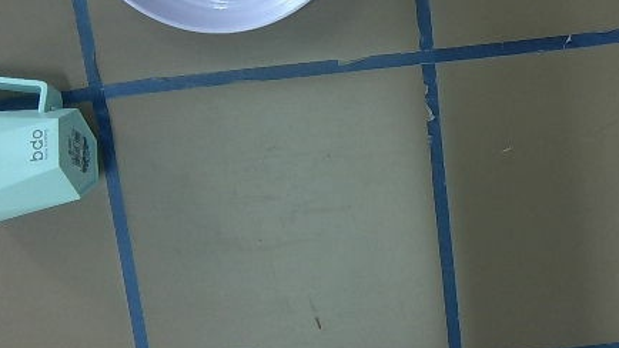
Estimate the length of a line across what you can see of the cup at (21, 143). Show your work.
True size ≈ 9.6 cm
Edge pixels: (21, 79), (21, 213)
Apparent size = 213 - 79 = 134 px
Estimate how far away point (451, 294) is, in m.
0.508
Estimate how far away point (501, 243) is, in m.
0.500
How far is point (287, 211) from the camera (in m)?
0.498
